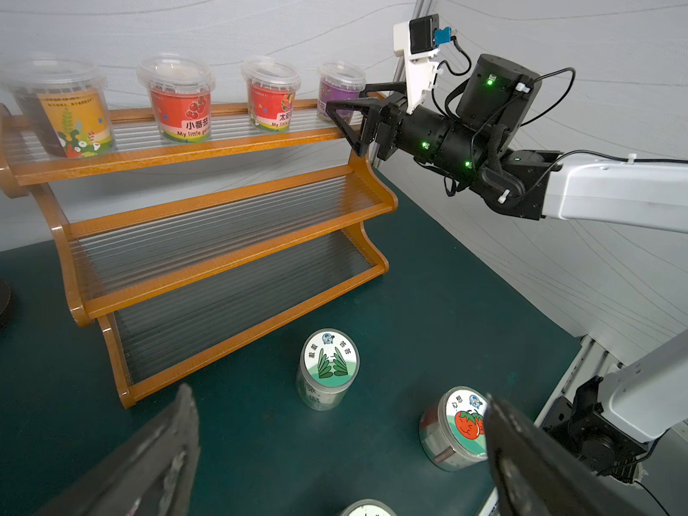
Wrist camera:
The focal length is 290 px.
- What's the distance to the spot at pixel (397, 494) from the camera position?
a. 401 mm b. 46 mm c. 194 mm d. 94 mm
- a.
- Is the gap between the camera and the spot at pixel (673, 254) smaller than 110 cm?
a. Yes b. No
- a.
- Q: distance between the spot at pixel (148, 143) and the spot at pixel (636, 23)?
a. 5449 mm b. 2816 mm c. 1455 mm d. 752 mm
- d.
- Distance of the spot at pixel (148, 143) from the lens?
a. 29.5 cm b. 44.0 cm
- a.
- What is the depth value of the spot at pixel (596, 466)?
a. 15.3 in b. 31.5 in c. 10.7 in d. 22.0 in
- a.
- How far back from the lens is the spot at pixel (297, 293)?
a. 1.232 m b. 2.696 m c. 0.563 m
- c.
